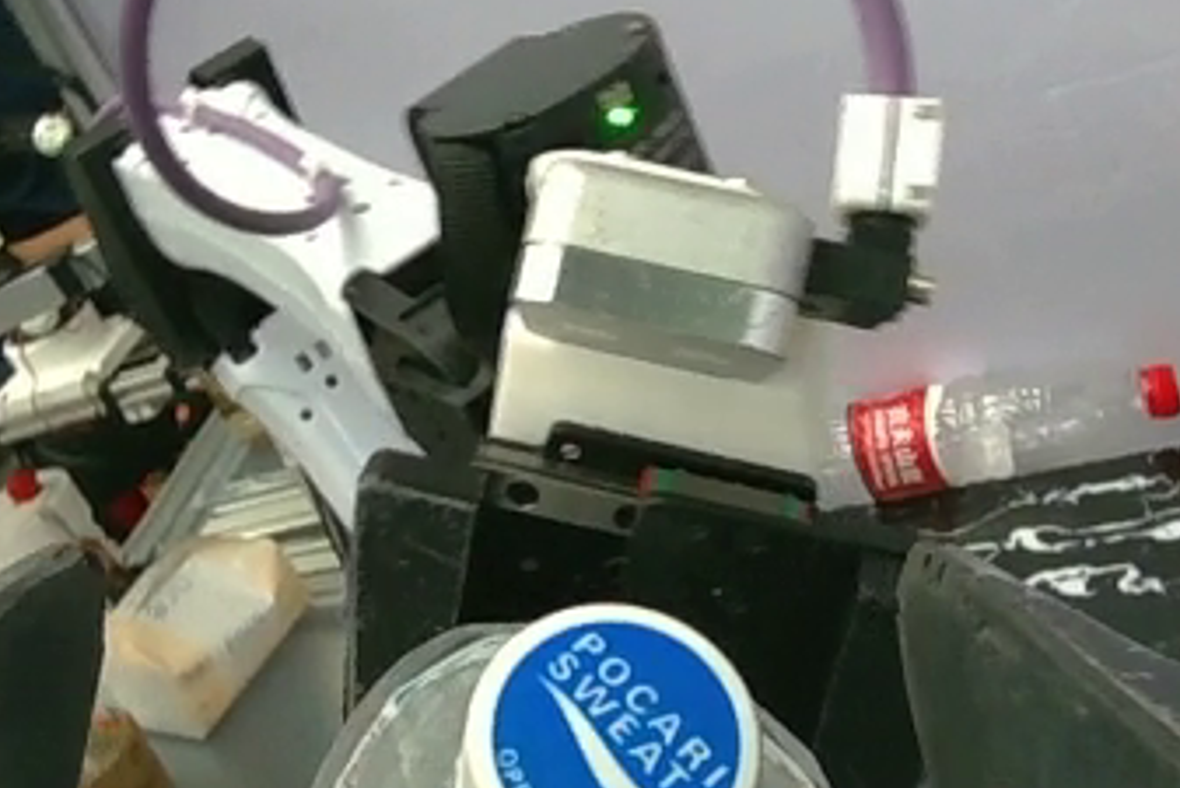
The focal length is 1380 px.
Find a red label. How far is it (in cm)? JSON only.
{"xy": [887, 436], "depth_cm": 83.5}
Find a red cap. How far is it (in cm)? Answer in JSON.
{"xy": [1160, 386], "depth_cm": 78.7}
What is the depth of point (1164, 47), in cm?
71.5
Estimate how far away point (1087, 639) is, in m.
0.109
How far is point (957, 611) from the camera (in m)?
0.130
